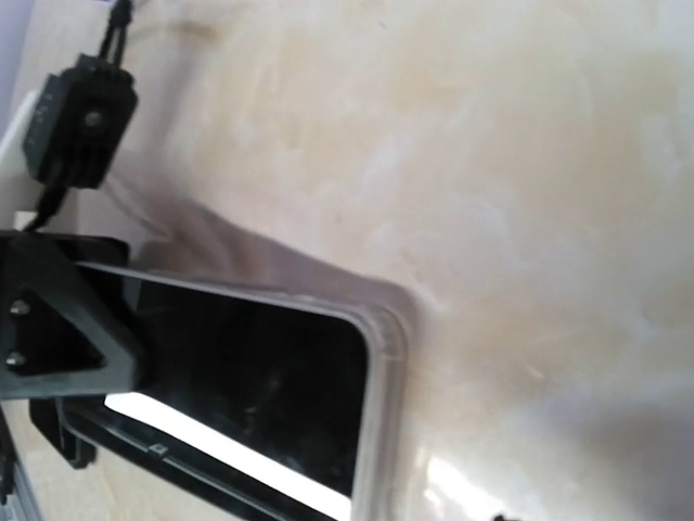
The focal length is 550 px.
### Under 30 cm from the camera, point (354, 218)? Write 1 for yes and 0 for no.
1

### Can you tell if point (211, 377) is closer to the camera than point (495, 106)? Write 1 for yes and 0 for no.
0

### What's the camera depth reading for point (361, 396), in cm?
From the viewpoint of this photo, point (361, 396) is 13.8 cm away.

### Need depth of point (376, 462) from the camera. Measure in cm.
The depth at point (376, 462) is 13.6 cm.

### what depth is point (103, 351) at
Measure in cm.
Point (103, 351) has a depth from the camera of 18.3 cm.

